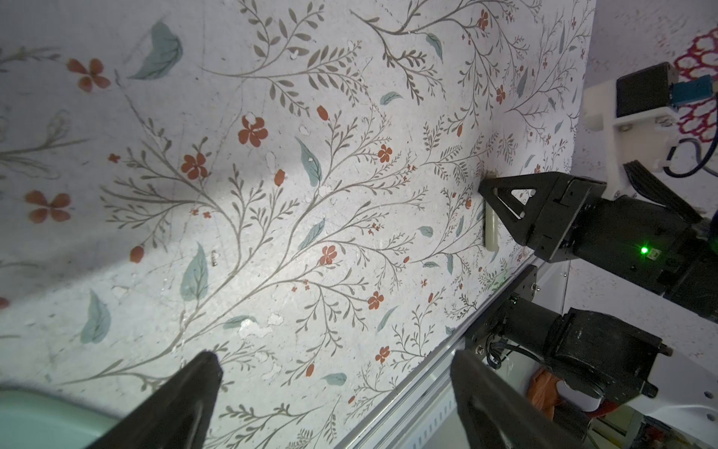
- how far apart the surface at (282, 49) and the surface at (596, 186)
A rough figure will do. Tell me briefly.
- Taking depth into account, the surface at (282, 49) and the surface at (596, 186) are 263 mm apart.
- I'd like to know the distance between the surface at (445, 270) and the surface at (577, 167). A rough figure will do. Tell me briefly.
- The straight-line distance between the surface at (445, 270) and the surface at (577, 167) is 456 mm.
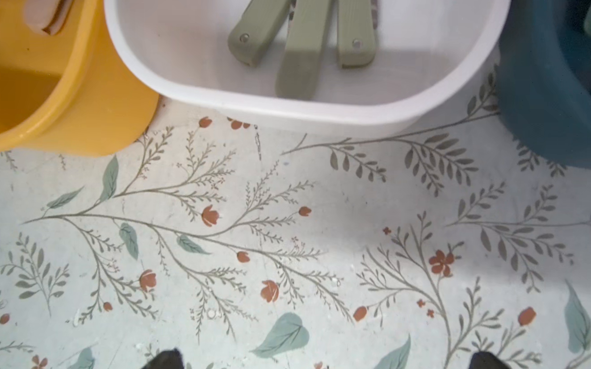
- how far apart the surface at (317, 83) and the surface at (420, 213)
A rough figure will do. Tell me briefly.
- Taking depth into account, the surface at (317, 83) and the surface at (420, 213) are 93 mm apart.
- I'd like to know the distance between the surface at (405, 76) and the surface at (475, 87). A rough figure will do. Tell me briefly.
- The straight-line distance between the surface at (405, 76) and the surface at (475, 87) is 39 mm.
